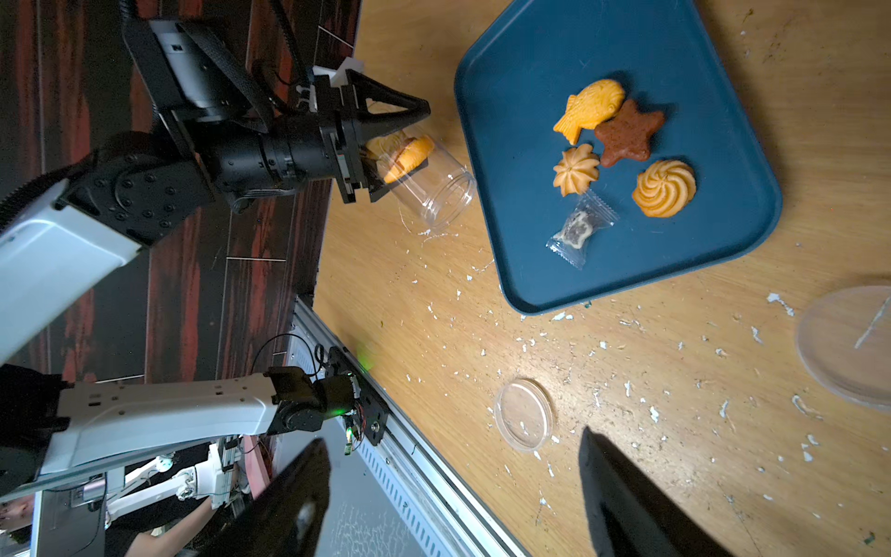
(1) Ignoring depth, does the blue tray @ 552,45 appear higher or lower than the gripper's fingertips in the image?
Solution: Higher
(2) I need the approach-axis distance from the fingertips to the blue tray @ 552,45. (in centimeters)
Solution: 31.6 cm
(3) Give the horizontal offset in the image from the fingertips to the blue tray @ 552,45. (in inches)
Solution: Right 3.9 in
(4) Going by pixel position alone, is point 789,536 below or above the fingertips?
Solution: Below
